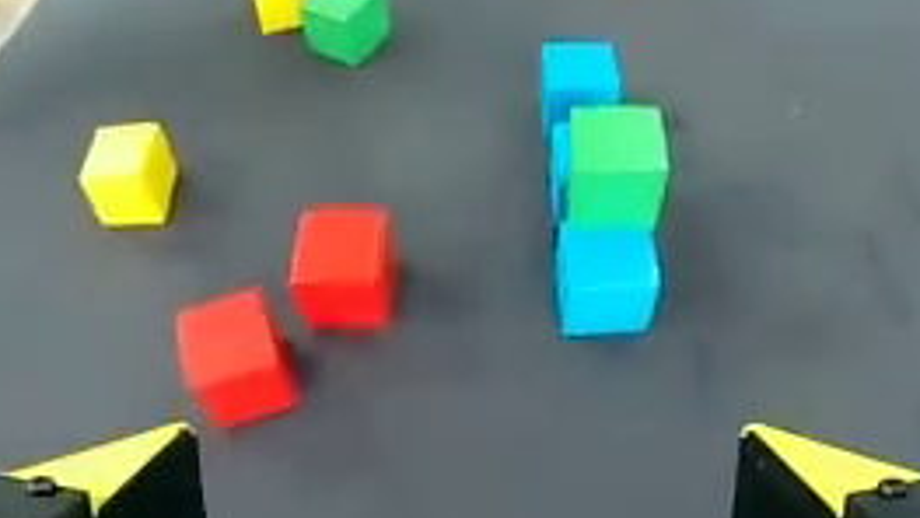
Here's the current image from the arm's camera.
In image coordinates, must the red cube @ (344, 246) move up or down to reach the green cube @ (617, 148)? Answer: up
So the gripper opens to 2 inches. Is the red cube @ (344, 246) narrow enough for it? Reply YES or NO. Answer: YES
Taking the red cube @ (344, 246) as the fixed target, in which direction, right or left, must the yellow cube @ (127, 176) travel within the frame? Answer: right
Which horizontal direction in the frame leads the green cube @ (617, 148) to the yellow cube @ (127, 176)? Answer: left
